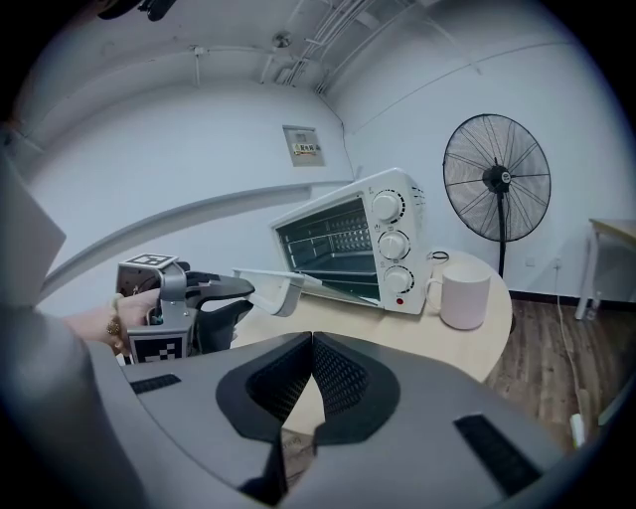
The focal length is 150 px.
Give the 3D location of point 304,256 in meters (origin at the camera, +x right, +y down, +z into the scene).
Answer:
(-0.046, -0.001, 0.537)

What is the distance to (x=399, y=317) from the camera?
0.258 meters

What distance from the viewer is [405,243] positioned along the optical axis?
0.210m

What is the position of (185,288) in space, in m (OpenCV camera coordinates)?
(-0.142, 0.034, 0.129)

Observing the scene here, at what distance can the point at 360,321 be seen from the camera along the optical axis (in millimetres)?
284

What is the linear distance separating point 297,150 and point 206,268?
1.438m

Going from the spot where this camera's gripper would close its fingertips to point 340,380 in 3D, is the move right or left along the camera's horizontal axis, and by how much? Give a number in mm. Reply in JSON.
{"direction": "right", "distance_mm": 20}

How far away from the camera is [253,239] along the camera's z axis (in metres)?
1.299

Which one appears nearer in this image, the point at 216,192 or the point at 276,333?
the point at 276,333

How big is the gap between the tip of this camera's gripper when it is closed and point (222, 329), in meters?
0.168

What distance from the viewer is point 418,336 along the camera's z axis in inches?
7.79

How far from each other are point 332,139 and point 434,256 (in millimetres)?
1836

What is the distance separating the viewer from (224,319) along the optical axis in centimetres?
20.1

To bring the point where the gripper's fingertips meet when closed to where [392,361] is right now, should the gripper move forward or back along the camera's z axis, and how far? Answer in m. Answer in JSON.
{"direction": "back", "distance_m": 0.044}

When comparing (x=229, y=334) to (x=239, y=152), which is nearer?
(x=229, y=334)

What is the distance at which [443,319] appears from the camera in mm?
204

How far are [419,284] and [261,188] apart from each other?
1.353 metres

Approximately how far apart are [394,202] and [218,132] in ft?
5.275

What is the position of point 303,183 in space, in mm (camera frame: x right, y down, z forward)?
(-137, -741, 1410)

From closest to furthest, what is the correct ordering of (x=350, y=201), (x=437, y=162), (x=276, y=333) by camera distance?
(x=350, y=201)
(x=276, y=333)
(x=437, y=162)

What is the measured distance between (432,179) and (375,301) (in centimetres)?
144.5

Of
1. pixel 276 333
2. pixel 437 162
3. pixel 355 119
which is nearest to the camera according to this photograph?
pixel 276 333

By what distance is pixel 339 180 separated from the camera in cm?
162.6

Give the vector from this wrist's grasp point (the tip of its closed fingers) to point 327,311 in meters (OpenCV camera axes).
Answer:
(0.032, 0.079, 0.245)

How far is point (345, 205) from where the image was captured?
0.280m

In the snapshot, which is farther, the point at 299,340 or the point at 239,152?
the point at 239,152

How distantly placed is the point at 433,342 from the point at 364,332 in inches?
4.63
